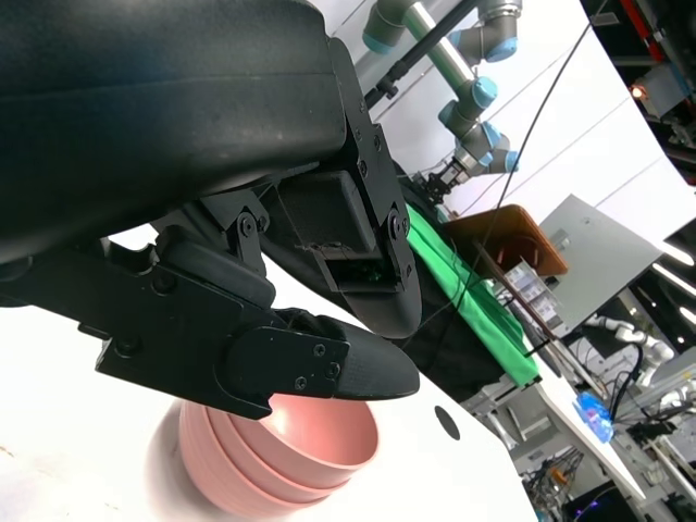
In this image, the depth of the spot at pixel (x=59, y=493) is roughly 21cm.
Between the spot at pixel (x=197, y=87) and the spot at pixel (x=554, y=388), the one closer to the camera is the spot at pixel (x=197, y=87).
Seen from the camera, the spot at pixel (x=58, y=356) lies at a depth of 26cm.
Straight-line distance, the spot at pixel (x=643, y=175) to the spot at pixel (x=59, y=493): 274cm.
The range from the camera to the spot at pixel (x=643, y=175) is 229cm.
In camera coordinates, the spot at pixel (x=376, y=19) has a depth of 134cm.
